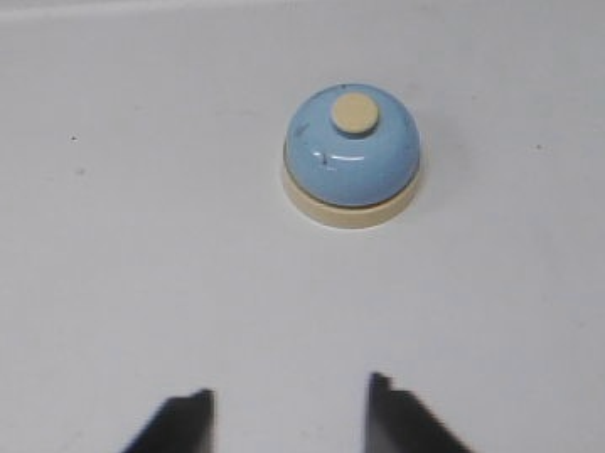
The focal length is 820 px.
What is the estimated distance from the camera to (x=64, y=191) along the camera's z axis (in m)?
0.38

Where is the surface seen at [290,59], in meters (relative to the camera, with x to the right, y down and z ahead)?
(-0.006, -0.083, 0.417)

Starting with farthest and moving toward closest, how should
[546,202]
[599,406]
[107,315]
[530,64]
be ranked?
[530,64], [546,202], [107,315], [599,406]

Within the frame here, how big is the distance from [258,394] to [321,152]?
0.10m

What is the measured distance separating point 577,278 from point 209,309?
0.16 meters

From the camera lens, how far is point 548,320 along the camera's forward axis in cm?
34.5

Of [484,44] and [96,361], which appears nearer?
[96,361]

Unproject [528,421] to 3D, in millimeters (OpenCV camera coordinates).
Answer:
(88, 76, 324)

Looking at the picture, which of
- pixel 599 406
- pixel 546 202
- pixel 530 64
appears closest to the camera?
pixel 599 406

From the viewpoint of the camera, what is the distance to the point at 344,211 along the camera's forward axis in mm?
360

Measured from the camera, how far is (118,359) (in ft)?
1.11

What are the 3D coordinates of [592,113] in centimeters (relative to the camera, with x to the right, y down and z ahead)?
(13.6, -5.3, 39.7)

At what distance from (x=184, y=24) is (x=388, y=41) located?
0.10 m

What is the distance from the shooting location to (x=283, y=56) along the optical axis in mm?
419

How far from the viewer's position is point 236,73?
0.41m

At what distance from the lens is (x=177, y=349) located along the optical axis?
34.0 centimetres

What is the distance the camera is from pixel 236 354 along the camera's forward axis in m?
0.34

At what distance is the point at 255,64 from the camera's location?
416 millimetres

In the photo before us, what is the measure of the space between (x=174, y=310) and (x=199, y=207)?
2.03 inches

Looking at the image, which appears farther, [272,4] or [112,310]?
[272,4]

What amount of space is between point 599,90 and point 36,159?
0.27 m

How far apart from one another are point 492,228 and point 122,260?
0.538 feet

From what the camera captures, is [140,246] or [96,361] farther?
[140,246]
